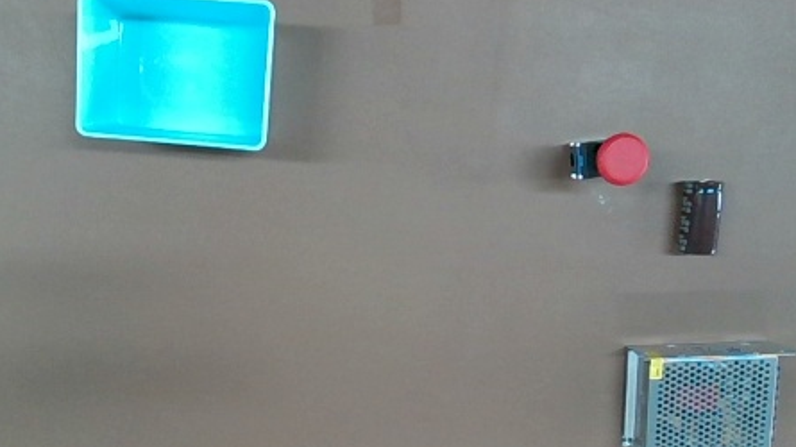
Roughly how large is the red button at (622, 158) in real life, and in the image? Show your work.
Physical size: about 3.8 cm
Edges: (622, 133), (622, 185)
Size in pixels = 185 - 133 = 52 px
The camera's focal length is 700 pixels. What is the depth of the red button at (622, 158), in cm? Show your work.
Depth = focal length * physical size / size in pixels = 700 * 3.8 / 52 = 51.2 cm
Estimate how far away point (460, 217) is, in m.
0.594
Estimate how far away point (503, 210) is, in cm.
59.2
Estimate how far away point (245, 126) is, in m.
0.579
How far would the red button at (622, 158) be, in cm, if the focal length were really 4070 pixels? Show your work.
Depth = focal length * physical size / size in pixels = 4070 * 3.8 / 52 = 297.4 cm
